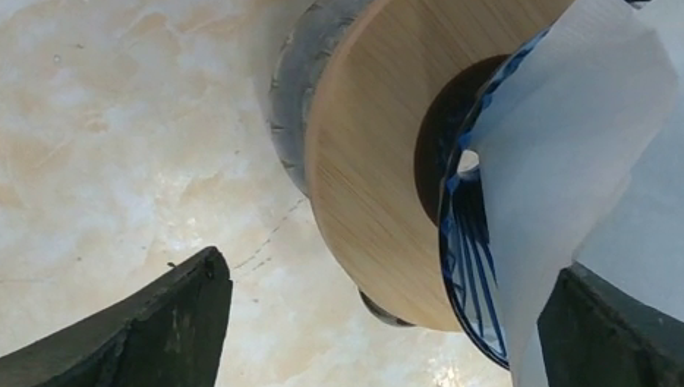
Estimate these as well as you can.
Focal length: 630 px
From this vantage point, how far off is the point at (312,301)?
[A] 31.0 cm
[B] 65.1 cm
A
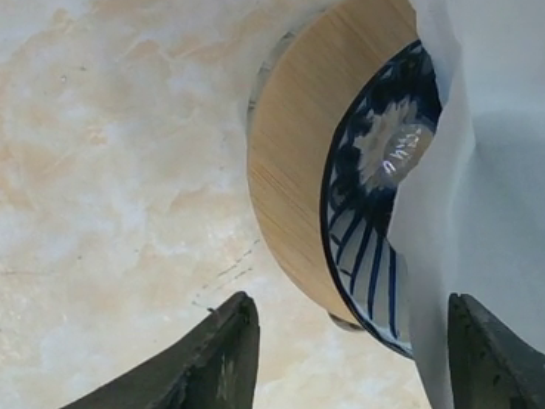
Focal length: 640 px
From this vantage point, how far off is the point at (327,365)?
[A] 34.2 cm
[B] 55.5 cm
A
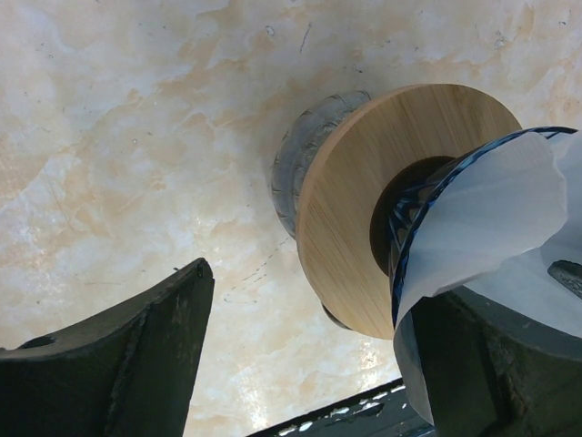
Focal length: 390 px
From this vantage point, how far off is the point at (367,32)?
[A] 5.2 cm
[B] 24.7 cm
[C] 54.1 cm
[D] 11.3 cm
B
